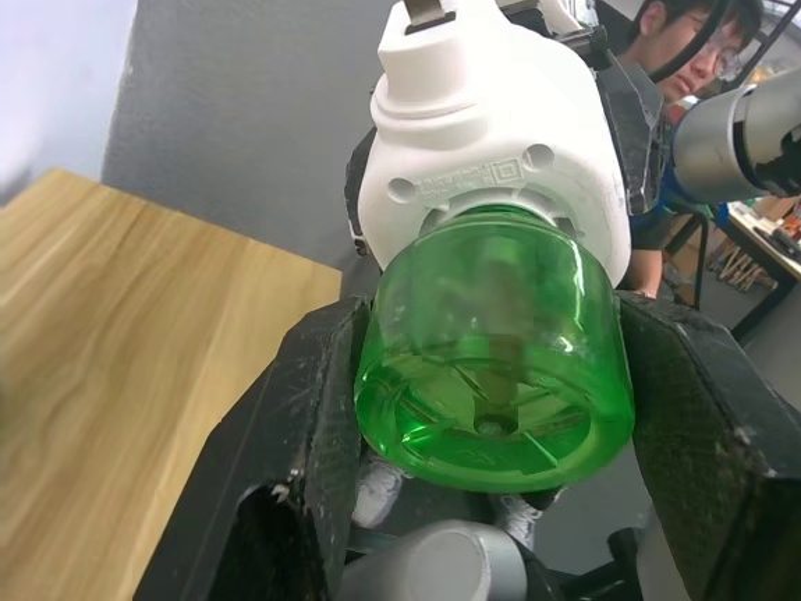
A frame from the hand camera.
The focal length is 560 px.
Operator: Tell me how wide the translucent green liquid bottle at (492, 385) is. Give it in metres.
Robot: 0.040 m
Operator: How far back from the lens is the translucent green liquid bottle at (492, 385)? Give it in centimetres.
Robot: 8.0 cm
